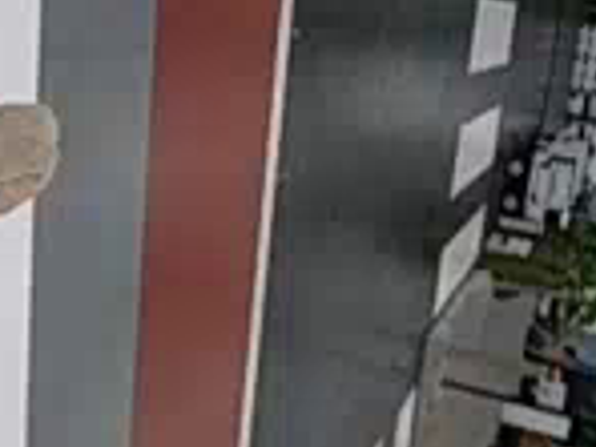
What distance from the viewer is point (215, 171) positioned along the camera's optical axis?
2723mm

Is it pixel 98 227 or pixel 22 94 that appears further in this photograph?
pixel 98 227

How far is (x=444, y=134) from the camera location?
6.054m

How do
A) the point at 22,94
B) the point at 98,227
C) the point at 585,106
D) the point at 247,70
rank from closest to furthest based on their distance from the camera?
the point at 22,94
the point at 98,227
the point at 247,70
the point at 585,106

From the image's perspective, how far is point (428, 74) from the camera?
5305mm

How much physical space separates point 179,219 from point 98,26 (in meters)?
0.760

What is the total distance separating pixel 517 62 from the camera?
8.743 meters

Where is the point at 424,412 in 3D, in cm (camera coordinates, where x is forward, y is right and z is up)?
(695.1, 94.1, -144.7)

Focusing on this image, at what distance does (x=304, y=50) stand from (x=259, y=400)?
139.3cm

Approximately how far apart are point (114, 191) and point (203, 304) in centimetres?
76.3

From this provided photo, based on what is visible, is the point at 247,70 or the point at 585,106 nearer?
the point at 247,70

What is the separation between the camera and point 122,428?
246.1cm

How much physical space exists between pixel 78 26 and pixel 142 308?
0.884 meters

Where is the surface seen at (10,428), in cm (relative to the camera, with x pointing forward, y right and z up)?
(50.7, -17.2, -12.3)

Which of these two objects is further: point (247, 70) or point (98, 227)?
point (247, 70)

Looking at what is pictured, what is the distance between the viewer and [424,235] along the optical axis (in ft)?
19.901

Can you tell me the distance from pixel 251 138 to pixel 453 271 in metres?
4.731

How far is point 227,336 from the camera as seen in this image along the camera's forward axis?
10.083 ft

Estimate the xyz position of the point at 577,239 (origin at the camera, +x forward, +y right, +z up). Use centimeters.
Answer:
(939.4, 281.7, -15.2)

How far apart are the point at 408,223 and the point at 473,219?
98.54 inches

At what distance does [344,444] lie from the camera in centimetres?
491.2

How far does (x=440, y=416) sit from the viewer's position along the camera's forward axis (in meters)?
7.738

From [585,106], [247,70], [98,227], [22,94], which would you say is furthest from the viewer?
[585,106]
